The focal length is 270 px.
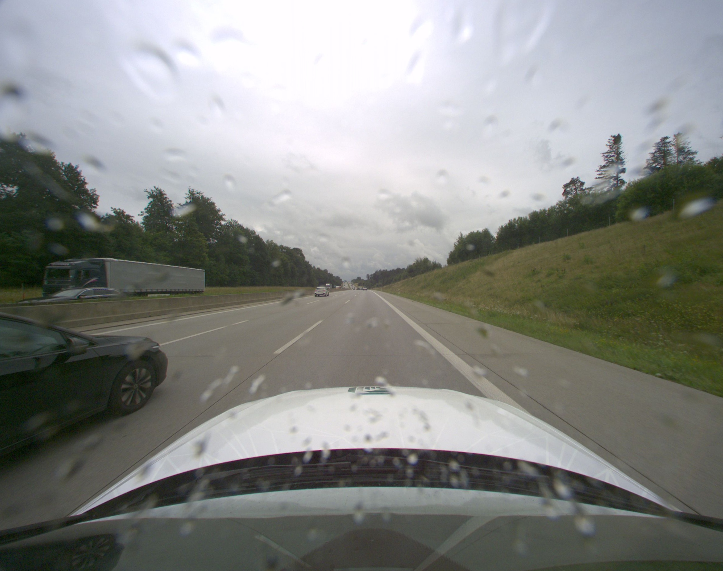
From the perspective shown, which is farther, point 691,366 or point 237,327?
point 237,327

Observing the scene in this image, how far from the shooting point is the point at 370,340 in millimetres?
7561

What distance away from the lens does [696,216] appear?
1710cm

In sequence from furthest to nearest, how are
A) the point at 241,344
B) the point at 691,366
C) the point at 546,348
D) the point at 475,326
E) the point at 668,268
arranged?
the point at 668,268
the point at 475,326
the point at 241,344
the point at 546,348
the point at 691,366

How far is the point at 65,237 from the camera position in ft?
135

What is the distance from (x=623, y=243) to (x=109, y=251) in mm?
71117

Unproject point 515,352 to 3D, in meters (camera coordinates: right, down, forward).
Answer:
(3.30, 1.50, 5.99)

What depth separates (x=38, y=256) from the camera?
118 ft

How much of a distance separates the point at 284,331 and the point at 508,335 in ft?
23.2

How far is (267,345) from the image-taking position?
7.09 m

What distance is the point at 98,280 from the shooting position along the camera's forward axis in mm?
22309

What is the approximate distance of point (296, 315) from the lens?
1453cm

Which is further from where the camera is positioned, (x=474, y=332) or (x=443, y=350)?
(x=474, y=332)

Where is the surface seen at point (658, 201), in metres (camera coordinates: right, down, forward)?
(29.25, -8.16, 27.10)

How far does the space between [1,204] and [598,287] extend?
67237mm

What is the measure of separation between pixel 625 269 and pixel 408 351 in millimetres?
15446

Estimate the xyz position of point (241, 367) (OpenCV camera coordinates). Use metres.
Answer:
(-2.36, 1.56, 5.10)

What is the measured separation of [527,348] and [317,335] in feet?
18.6

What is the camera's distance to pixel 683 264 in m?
10.5

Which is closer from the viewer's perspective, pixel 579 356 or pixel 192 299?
pixel 579 356

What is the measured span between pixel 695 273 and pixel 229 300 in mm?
26689

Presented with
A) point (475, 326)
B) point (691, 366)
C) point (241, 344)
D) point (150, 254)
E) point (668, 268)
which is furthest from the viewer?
point (150, 254)

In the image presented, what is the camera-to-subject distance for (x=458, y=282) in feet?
121
